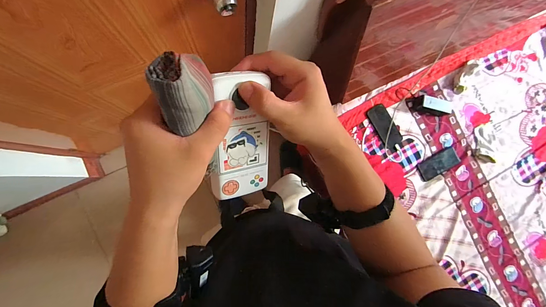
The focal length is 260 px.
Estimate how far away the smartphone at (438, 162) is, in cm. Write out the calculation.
Edge pixels: (419, 174), (456, 154)
Real span parallel to the image plane ≈ 16.6 cm
Span in pixels = √((456 - 419)² + (174 - 154)²) = 42 px
Depth = focal length · real span / span in pixels = 260 · 16.6 / 42 = 102.8 cm
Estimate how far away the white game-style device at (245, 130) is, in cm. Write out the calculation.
Edge pixels: (241, 71), (239, 196)
Real span parallel to the image plane ≈ 13.5 cm
Span in pixels = √((241 - 239)² + (196 - 71)²) = 125 px
Depth = focal length · real span / span in pixels = 260 · 13.5 / 125 = 28.1 cm
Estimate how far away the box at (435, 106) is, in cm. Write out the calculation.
Edge pixels: (413, 101), (452, 111)
Real span parallel to the image plane ≈ 15.3 cm
Span in pixels = √((452 - 413)² + (111 - 101)²) = 40 px
Depth = focal length · real span / span in pixels = 260 · 15.3 / 40 = 99.5 cm
